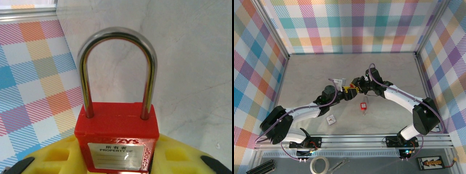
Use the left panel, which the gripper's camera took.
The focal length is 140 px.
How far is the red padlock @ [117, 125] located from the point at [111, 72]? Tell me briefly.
Looks like 33.9 centimeters.
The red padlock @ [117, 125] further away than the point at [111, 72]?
no
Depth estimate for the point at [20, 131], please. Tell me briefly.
About 57.4 centimeters.
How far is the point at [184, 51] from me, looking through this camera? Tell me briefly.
Its depth is about 20.6 centimeters.
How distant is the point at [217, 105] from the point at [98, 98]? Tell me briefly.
Close to 40.9 centimeters.
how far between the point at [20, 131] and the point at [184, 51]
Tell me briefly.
64.9 centimeters or so.
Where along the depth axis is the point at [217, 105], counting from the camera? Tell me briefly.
Somewhere near 19.1 centimeters.
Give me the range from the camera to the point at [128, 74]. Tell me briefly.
The camera is 33.7 centimeters from the point at [128, 74].
